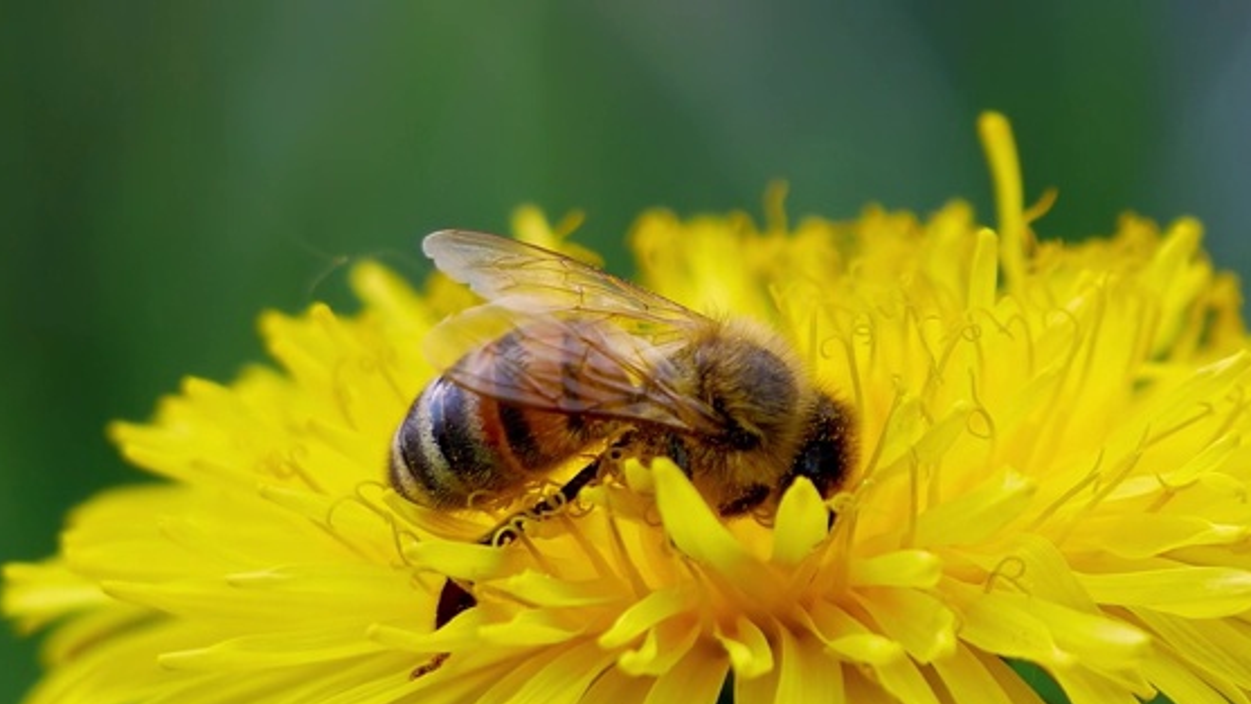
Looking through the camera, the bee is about 82 millimetres away.
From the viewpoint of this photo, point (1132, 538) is 84 millimetres away.
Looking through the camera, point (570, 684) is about 81 millimetres away.
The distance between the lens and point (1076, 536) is 86 millimetres.
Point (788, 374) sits 85 millimetres from the camera.
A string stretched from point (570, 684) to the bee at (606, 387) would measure 8 millimetres.
